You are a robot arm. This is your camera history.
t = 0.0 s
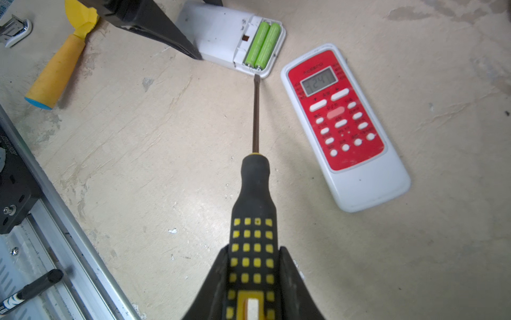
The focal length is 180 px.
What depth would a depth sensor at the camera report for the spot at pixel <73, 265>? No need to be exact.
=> 213 mm
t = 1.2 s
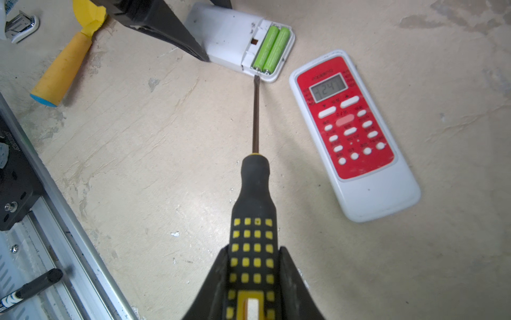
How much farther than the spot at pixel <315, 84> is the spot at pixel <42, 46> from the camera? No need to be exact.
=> 133 mm
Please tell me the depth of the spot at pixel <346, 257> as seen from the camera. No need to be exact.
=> 146 mm
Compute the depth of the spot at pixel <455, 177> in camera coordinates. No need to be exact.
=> 138 mm
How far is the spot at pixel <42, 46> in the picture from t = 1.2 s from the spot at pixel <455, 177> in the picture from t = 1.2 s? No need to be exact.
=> 548 mm
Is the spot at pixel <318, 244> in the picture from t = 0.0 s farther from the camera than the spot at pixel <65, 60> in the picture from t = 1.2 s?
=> nope
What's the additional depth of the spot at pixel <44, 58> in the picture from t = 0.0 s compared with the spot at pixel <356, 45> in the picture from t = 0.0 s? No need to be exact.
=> 112 mm
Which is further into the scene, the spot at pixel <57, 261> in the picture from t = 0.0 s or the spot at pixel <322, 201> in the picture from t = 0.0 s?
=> the spot at pixel <57, 261> in the picture from t = 0.0 s
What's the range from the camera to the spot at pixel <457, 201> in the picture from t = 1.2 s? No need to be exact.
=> 135 mm
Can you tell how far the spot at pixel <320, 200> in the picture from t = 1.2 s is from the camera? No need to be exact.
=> 157 mm
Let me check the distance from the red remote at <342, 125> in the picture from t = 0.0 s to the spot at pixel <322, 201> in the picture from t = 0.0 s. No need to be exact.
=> 63 mm
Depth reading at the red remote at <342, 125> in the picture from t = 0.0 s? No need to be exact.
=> 145 mm
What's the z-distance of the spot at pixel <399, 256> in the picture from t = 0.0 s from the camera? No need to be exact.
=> 138 mm
